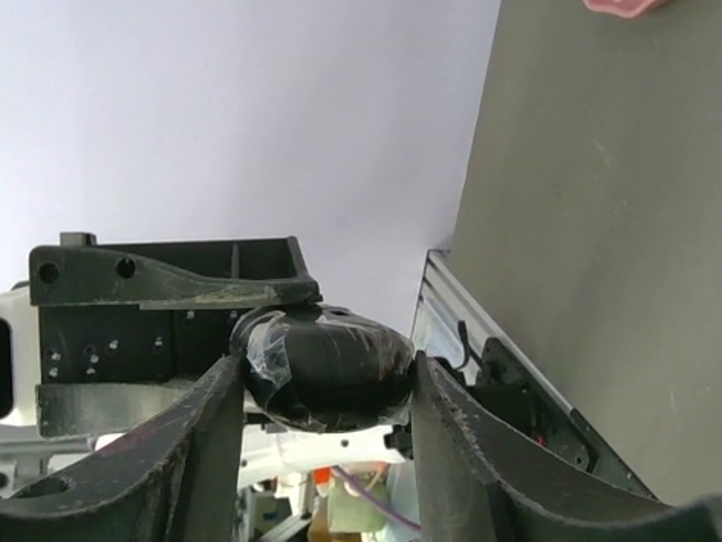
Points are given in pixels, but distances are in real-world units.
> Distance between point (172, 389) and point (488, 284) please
Roughly 522 mm.
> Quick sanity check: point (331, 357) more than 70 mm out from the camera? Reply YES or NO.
YES
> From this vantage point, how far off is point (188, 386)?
The depth is 223 mm.
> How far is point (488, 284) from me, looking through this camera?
Approximately 695 mm.
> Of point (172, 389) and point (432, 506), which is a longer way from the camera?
Point (172, 389), by depth.
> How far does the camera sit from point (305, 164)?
Its depth is about 747 mm.
